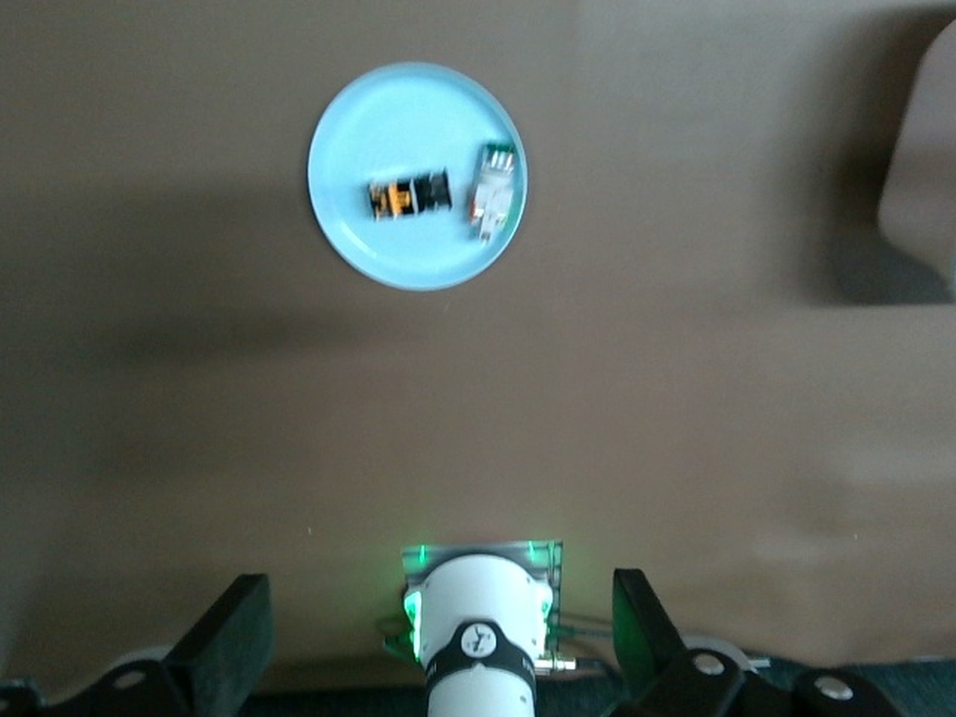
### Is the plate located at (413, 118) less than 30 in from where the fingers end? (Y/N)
Y.

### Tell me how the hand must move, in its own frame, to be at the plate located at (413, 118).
Left by 1.9 in, up by 9.4 in, forward by 13.4 in.

